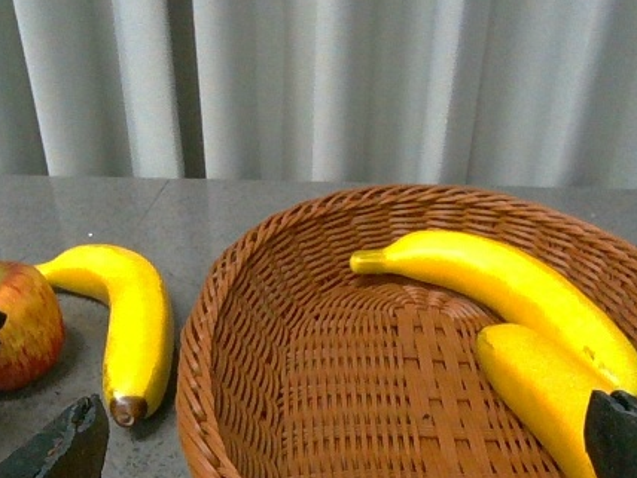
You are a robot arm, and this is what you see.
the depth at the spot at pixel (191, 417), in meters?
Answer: About 0.225 m.
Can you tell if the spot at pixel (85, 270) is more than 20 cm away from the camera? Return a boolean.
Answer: True
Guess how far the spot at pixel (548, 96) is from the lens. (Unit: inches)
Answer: About 24.7 in.
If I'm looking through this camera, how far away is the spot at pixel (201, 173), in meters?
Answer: About 0.653 m.
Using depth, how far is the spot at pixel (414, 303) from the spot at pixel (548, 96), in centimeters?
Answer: About 34.1 cm.
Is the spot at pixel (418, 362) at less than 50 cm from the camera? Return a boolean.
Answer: True
